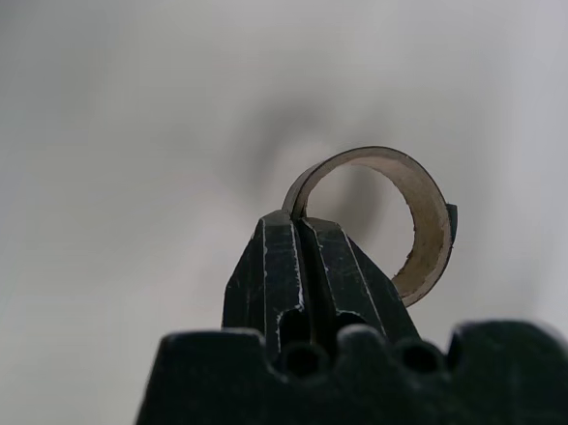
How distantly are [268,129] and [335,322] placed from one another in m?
0.087

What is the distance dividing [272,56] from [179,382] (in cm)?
11.8

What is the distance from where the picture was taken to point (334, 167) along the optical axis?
130 millimetres

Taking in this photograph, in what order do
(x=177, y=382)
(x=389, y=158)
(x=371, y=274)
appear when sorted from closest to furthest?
1. (x=177, y=382)
2. (x=371, y=274)
3. (x=389, y=158)

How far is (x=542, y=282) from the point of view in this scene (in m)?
0.144

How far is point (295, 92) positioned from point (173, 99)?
0.141ft

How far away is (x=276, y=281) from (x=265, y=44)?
0.331 ft

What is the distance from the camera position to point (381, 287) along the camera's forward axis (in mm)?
70

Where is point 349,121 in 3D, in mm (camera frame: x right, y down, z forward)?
(24, -33, 139)

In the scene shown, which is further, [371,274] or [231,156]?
[231,156]

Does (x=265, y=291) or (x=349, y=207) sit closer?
(x=265, y=291)

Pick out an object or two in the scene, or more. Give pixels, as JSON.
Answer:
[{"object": "small tape ring", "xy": [403, 219]}]

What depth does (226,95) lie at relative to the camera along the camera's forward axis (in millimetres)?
133

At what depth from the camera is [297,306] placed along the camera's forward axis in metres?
0.063

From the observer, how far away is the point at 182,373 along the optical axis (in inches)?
2.05

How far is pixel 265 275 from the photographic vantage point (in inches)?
2.73

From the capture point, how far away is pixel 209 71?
0.434ft

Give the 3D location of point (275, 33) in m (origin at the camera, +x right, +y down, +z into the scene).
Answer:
(-0.003, -0.065, 0.138)
